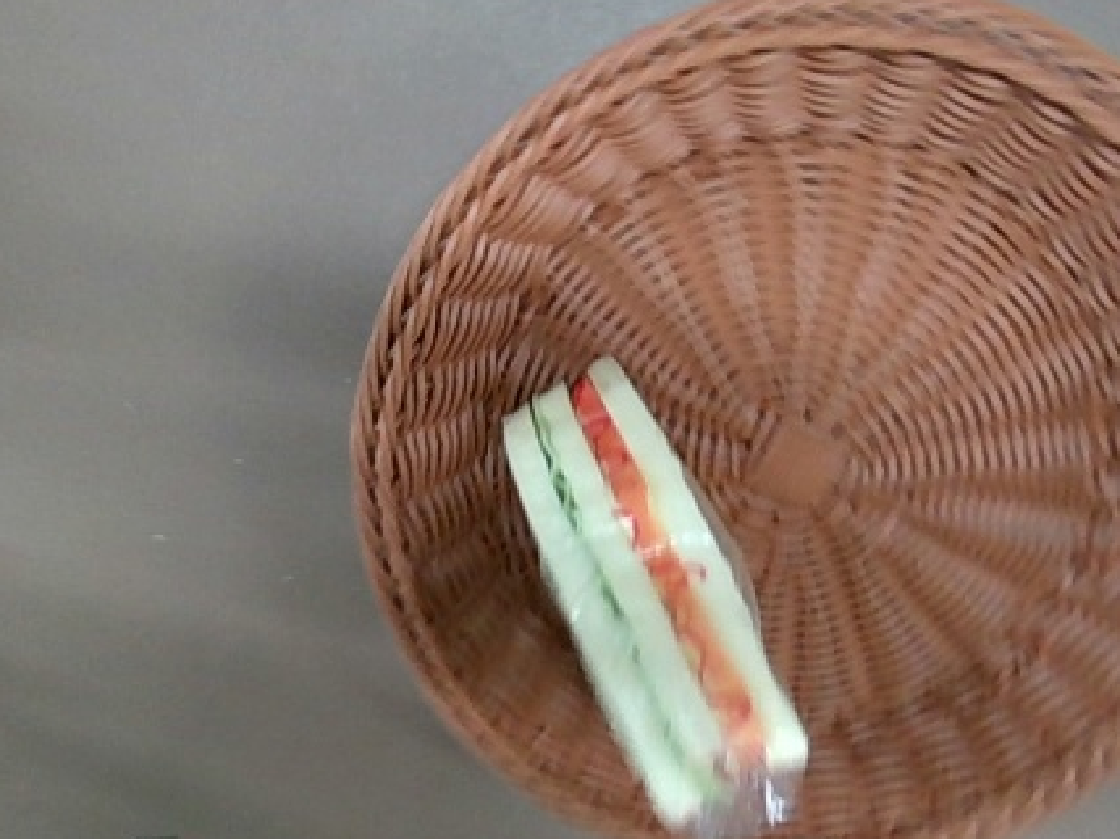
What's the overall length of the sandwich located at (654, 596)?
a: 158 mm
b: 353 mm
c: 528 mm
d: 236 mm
a
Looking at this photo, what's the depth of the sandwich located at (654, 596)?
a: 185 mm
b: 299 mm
b
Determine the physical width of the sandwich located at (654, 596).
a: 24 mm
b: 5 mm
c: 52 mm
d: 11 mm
c
